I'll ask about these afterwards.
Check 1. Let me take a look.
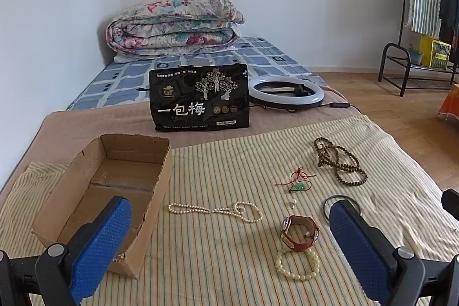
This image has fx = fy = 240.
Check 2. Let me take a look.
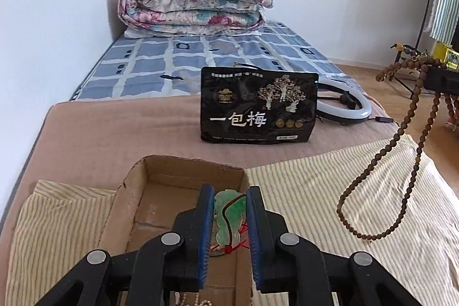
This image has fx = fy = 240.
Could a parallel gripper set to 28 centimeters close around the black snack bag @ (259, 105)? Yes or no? yes
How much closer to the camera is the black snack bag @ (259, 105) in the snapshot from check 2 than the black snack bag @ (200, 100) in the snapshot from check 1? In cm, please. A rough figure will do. 9 centimeters
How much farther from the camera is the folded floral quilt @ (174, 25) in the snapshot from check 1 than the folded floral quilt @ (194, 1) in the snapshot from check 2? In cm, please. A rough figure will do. 17 centimeters
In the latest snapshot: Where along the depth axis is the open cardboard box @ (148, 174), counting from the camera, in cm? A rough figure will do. ~37 centimeters
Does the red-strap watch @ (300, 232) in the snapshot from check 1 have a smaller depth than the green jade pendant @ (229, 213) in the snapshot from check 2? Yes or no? no
